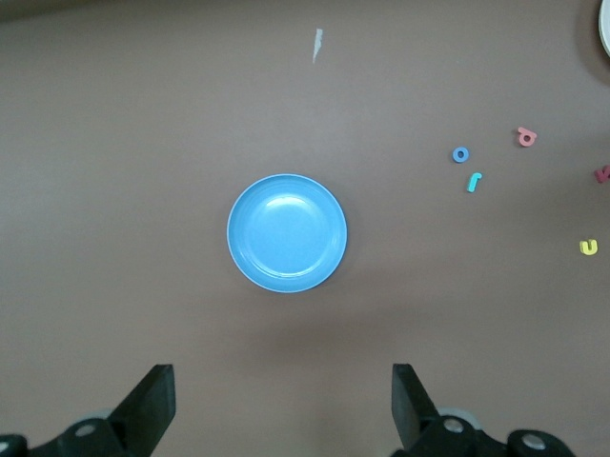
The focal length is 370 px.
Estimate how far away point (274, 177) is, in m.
0.604
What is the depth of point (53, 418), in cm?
68.1
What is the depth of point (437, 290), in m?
0.632
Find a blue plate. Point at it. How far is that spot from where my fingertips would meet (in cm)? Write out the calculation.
Where the fingertips would meet: at (284, 372), depth ≈ 16.4 cm
Blue plate: at (287, 228), depth ≈ 62.3 cm
Ahead = object depth - fingertip depth = 62.3 - 16.4 = 45.9 cm
Right of the fingertips ≈ -2.4 cm
Down from the fingertips ≈ -7.0 cm
Straight-line distance = √(ahead² + right² + down²) = √(45.9² + (-2.4)² + (-7.0)²) = 46.5 cm
